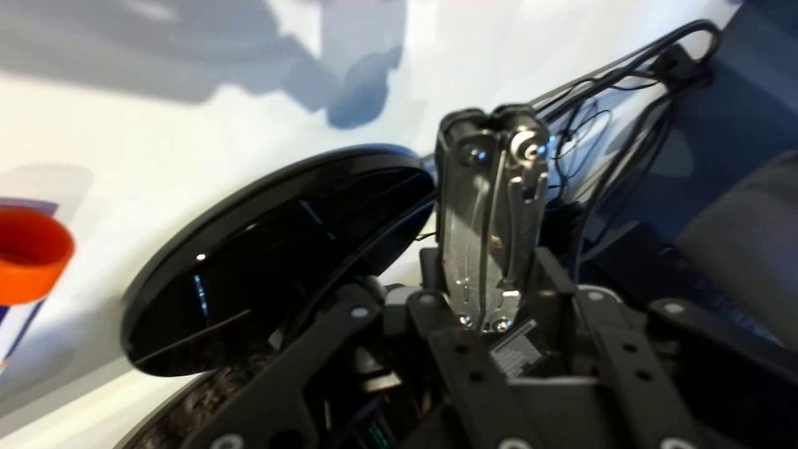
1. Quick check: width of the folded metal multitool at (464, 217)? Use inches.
Approx. 1.3 in.
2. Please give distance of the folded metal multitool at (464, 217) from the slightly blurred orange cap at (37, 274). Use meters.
Approx. 0.133 m.
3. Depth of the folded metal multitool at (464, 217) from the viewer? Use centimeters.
Approx. 14.7 cm.
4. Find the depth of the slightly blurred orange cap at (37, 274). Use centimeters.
Approx. 14.0 cm.
